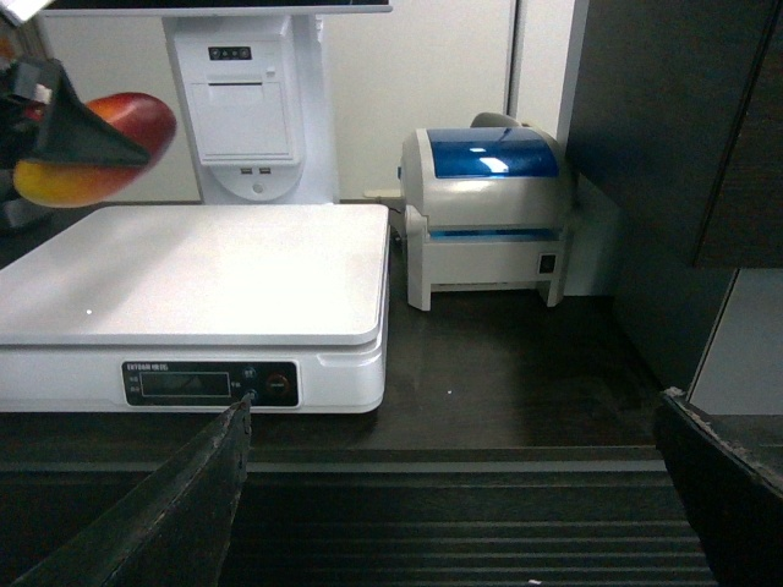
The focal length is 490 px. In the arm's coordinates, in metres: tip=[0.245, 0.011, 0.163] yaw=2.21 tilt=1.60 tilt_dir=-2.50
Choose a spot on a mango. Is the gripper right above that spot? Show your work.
Mango: pixel (133, 116)
Where the gripper would land: below the image
Gap right in the image ~ -0.200 m
Gap up in the image ~ 0.279 m
Image right, in the arm's axes = (cos(yaw), sin(yaw)) = (cos(2.21), sin(2.21)) = (-0.597, 0.803)
Image up, in the arm's axes = (-sin(yaw), cos(yaw)) = (-0.803, -0.597)
Move = gap right * image right + gap up * image up = -0.200 * (-0.597, 0.803) + 0.279 * (-0.803, -0.597) = (-0.105, -0.327) m
New position = tip + move = (0.245, 0.011) + (-0.105, -0.327) = (0.140, -0.316) m
Distance to move = sqrt((-0.105)**2 + (-0.327)**2) = 0.343 m
Lined up (within 0.02 m)? 0.343 >= 0.02, so no
